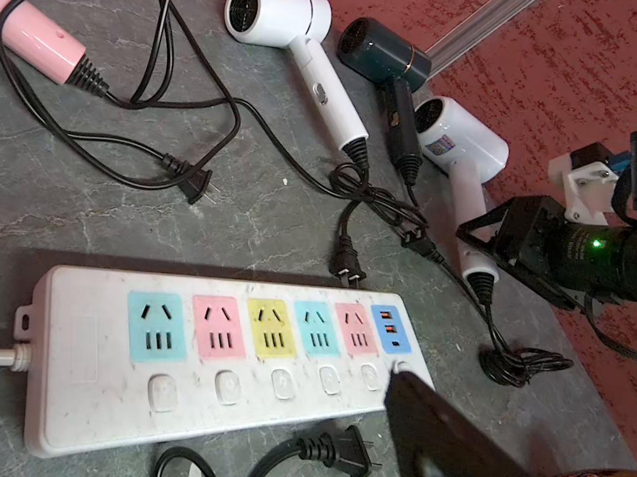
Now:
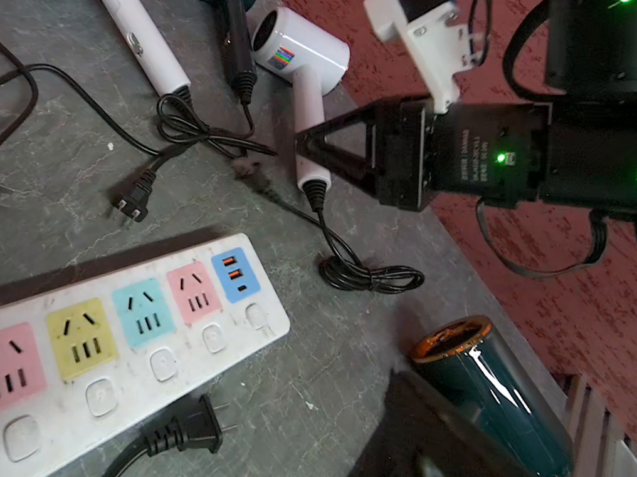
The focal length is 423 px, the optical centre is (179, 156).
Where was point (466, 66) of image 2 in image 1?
moved
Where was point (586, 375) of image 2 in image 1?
out of view
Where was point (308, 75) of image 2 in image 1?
[468, 165]
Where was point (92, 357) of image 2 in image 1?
[277, 348]
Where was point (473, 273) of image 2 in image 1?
[617, 434]
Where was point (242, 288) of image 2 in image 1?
[396, 343]
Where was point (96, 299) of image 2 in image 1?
[282, 301]
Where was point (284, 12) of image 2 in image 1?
[450, 104]
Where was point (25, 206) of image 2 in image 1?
[221, 208]
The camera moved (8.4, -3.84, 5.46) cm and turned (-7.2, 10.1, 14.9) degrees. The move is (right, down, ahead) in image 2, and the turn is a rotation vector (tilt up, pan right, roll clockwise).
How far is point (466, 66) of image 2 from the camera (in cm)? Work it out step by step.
Same point in image 1: it moved, so can't triangulate
Depth ≈ 27.9 cm
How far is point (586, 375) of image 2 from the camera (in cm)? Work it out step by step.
Same point in image 1: out of view, so can't triangulate
Depth ≈ 54.7 cm
